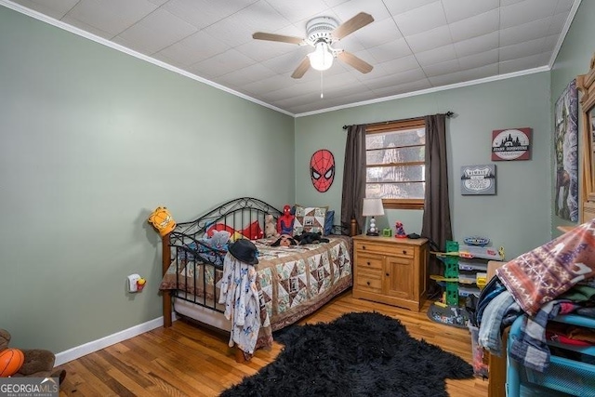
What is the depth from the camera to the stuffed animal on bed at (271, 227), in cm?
382.3
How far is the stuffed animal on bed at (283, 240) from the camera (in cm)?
324.2
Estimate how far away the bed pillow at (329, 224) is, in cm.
396.5
